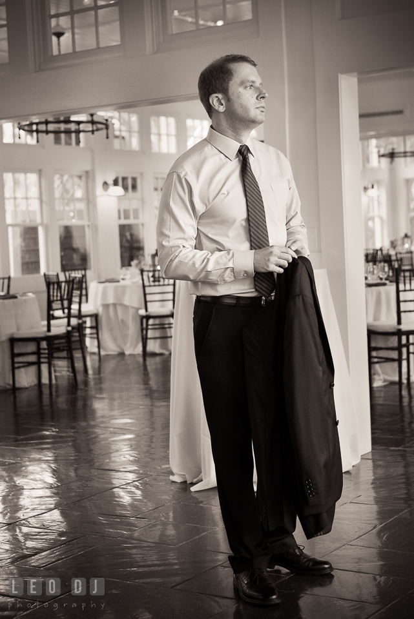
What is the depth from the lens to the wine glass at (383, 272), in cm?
766.4
